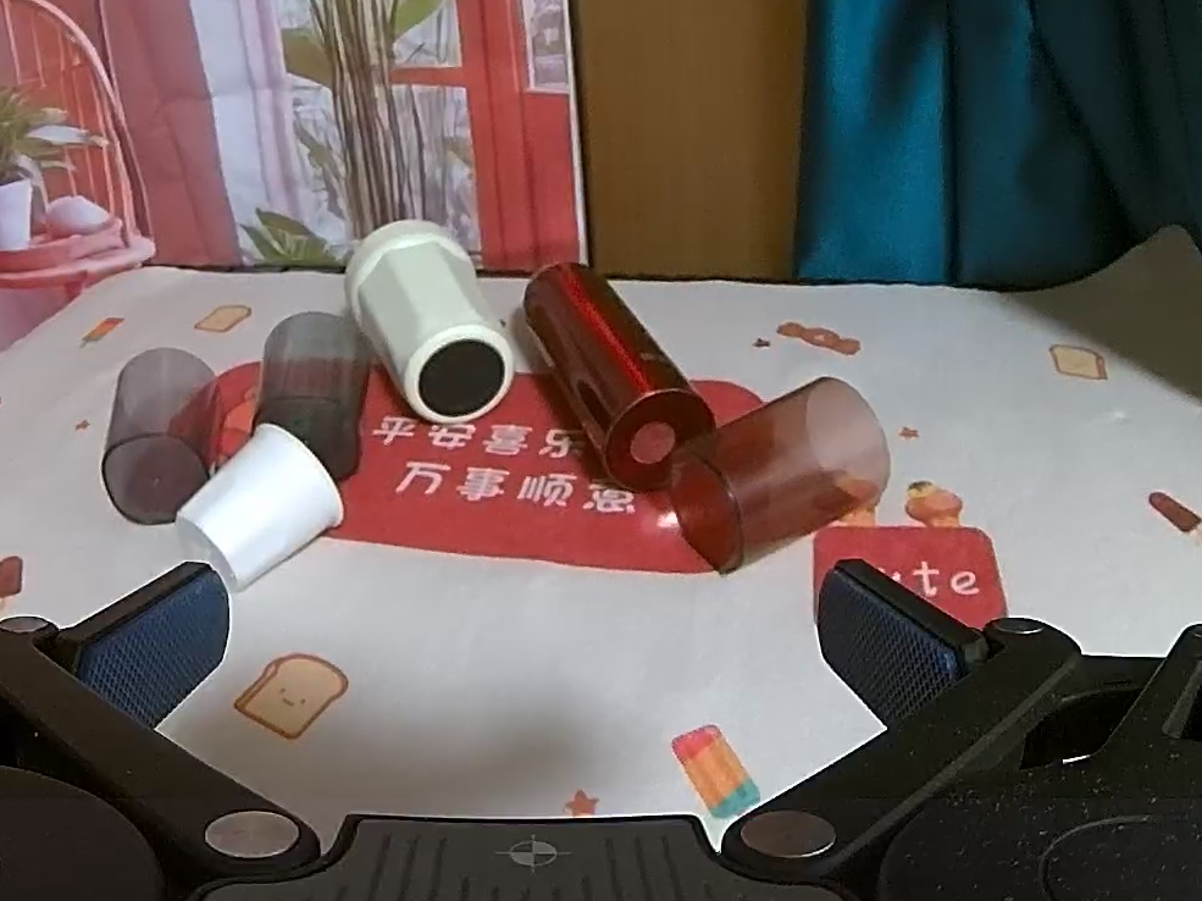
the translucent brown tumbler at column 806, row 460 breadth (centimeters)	6.4
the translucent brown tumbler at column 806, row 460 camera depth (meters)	0.408
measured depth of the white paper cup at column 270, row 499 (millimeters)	430
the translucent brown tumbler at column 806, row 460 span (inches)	4.3
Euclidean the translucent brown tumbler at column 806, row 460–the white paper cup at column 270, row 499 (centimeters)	25.8
